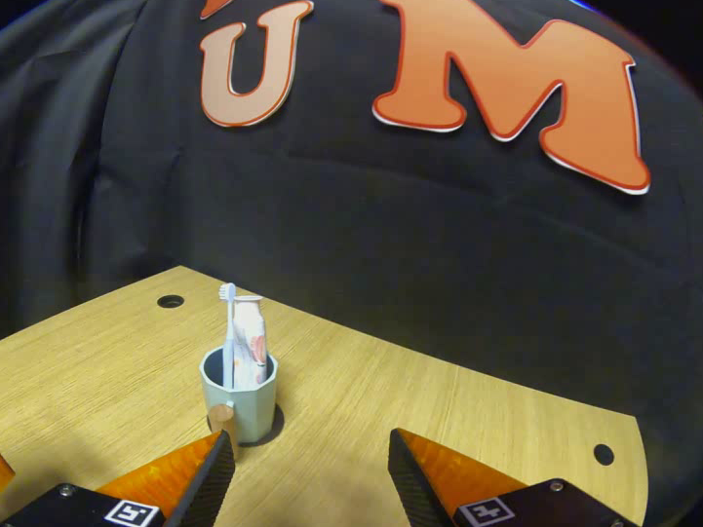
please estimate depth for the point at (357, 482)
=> roughly 0.278 metres
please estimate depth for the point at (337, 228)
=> roughly 0.430 metres
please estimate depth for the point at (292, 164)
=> roughly 0.411 metres
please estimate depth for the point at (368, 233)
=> roughly 0.414 metres
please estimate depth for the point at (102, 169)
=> roughly 0.536 metres
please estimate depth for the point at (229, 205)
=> roughly 0.493 metres
